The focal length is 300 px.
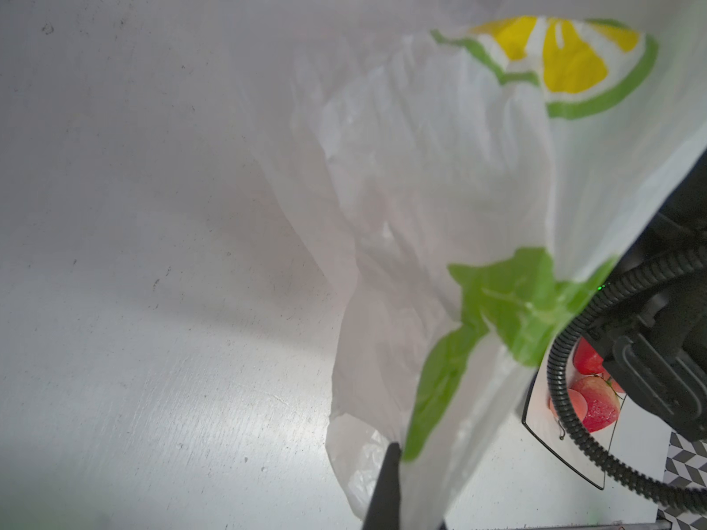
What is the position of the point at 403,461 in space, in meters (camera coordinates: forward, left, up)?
(0.074, -0.013, -0.048)

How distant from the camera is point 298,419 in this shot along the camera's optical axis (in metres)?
0.231

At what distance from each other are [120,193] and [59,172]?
2.7 centimetres

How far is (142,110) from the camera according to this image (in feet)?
0.660

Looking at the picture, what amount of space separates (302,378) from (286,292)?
2.52 inches

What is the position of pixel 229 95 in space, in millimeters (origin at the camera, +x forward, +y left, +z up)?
(219, 83, 108)

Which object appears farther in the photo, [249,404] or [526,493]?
[526,493]

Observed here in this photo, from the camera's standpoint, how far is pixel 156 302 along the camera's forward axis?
0.199m

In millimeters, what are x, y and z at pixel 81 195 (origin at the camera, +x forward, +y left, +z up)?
(188, 154, 36)

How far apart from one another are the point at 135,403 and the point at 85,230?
0.101 m

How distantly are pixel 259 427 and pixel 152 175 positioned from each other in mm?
174

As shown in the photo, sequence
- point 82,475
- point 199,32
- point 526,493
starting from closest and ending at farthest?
point 82,475 → point 199,32 → point 526,493

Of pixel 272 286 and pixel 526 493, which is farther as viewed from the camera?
pixel 526 493

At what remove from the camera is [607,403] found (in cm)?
32.2

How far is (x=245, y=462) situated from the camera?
21.6 centimetres

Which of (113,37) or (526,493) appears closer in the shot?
(113,37)

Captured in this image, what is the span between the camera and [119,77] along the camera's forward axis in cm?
19.8

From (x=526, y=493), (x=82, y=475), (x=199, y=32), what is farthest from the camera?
(x=526, y=493)

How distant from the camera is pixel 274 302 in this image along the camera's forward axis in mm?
226

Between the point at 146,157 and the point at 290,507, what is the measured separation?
0.252 m

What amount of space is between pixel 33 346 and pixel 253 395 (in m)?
0.120

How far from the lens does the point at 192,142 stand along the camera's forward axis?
210mm

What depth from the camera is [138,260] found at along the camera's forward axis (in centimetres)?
19.7
